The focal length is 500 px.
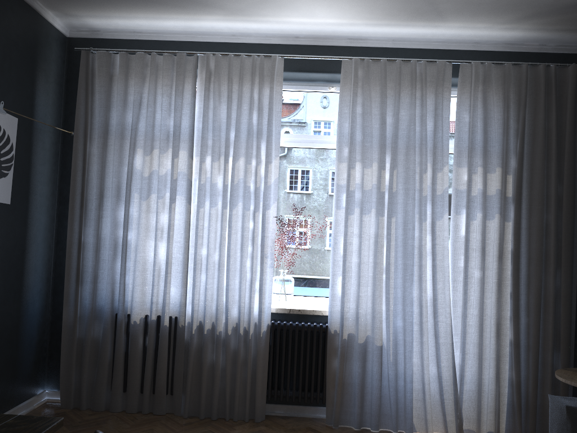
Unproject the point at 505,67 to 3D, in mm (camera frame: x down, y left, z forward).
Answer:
(-1184, -1633, 3767)

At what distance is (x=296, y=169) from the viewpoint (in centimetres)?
420

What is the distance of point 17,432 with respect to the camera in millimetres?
1549

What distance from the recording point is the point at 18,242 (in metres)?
3.55

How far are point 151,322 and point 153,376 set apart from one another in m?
0.42

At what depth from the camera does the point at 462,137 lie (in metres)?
3.77

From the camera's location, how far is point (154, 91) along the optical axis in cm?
387

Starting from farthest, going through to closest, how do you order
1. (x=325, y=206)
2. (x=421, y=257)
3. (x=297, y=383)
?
(x=325, y=206), (x=297, y=383), (x=421, y=257)

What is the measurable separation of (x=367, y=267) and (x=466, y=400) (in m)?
1.22

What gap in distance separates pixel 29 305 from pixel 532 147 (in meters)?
3.94

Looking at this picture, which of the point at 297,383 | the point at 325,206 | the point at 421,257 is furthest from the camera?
the point at 325,206

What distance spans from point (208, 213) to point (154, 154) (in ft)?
2.10

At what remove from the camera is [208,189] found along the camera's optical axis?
384cm

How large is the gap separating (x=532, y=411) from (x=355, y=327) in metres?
1.41

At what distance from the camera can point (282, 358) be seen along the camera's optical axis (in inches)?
149

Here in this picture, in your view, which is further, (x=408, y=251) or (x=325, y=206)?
(x=325, y=206)

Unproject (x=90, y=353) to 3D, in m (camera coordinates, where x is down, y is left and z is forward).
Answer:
(0.99, 1.52, 3.84)

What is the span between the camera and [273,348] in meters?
3.79

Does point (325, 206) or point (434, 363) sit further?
point (325, 206)

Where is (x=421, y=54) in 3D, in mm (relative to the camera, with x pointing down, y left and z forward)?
(-1356, -1058, 3985)

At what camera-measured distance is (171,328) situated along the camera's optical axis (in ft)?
12.6

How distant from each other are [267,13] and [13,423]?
120 inches
